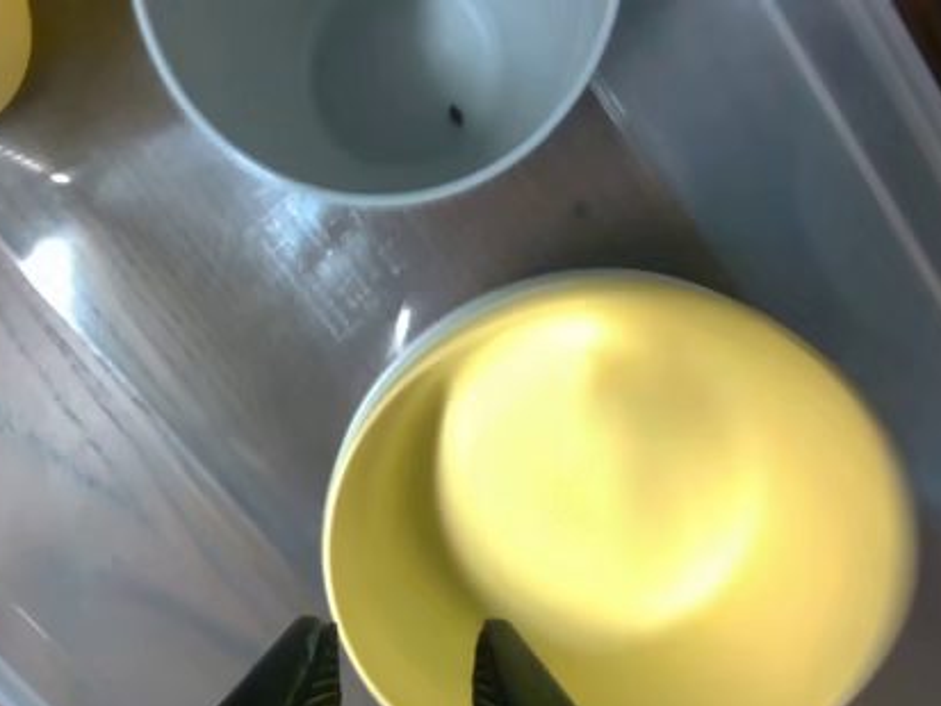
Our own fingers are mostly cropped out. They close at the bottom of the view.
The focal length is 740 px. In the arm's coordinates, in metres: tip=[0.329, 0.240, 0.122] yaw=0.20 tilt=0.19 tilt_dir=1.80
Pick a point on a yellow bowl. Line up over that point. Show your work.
Yellow bowl: pixel (620, 536)
Where the gripper would land: (400, 448)
Error right in the image ≈ 0.063 m
Error up in the image ≈ -0.029 m
Image right, in the arm's axes = (cos(yaw), sin(yaw)) = (cos(0.20), sin(0.20)) = (0.980, 0.199)
Image up, in the arm's axes = (-sin(yaw), cos(yaw)) = (-0.199, 0.980)
Move = error right · image right + error up · image up = 0.063 · (0.980, 0.199) + (-0.029) · (-0.199, 0.980) = (0.068, -0.016) m
Goal = tip + move = (0.329, 0.240) + (0.068, -0.016) = (0.397, 0.224) m
Length of the move = √(0.068² + (-0.016)²) = 0.070 m
Already lined up (within 0.02 m)? 0.070 ≥ 0.02, so no
